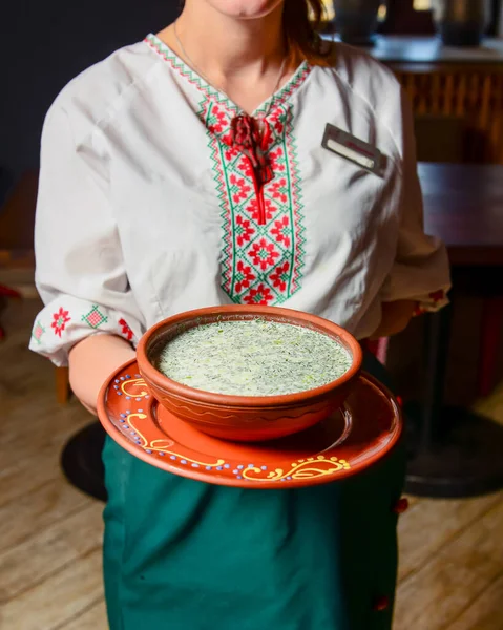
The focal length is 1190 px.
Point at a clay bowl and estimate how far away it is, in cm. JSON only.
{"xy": [244, 406], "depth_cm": 100.0}
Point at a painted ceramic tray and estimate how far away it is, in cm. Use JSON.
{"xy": [252, 460], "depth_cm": 104.7}
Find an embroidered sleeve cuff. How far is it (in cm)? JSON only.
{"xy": [78, 327], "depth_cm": 131.0}
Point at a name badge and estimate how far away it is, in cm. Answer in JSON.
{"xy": [353, 149], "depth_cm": 136.2}
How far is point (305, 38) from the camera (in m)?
1.411
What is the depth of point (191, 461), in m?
1.034
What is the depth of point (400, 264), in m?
1.488
